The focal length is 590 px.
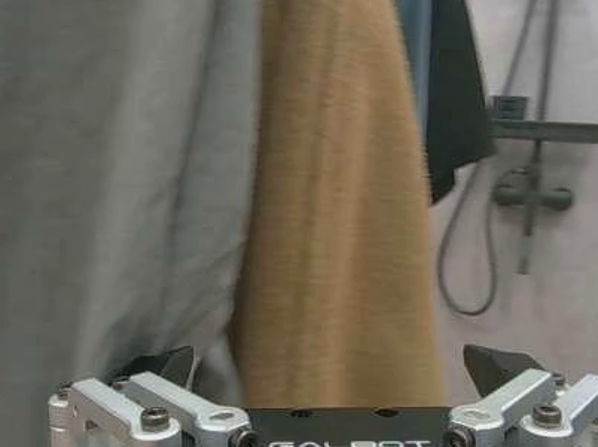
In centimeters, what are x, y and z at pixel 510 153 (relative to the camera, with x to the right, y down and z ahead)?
(53.7, -17.7, 148.3)

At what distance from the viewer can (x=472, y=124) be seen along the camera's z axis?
618 millimetres

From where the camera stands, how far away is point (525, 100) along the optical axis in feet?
4.55

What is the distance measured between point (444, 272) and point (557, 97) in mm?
526

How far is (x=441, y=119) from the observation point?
0.61 m

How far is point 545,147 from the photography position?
1470mm

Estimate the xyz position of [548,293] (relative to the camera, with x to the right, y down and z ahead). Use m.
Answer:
(0.639, 0.179, 1.497)

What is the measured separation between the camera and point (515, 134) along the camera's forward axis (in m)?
1.38

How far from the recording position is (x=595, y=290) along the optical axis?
1459 millimetres

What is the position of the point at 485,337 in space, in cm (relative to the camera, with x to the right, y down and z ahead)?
(49.7, 30.5, 155.6)

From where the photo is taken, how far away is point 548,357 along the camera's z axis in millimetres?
1481

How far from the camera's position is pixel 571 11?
142.2 centimetres

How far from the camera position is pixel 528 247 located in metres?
1.44
